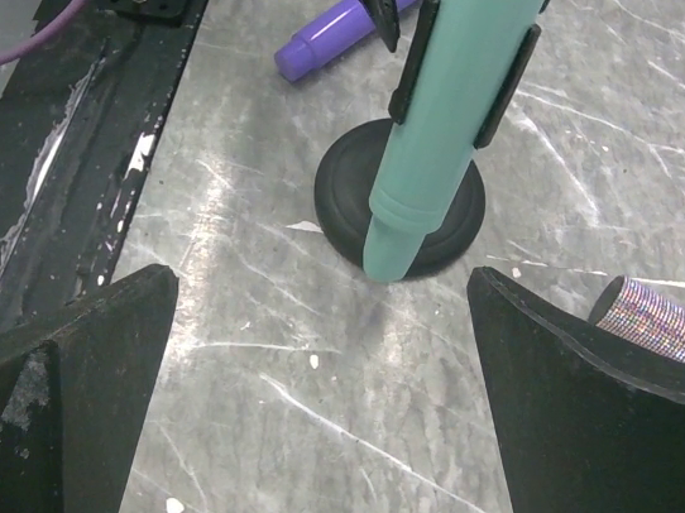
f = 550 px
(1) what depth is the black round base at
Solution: Looks like 36.9 cm.
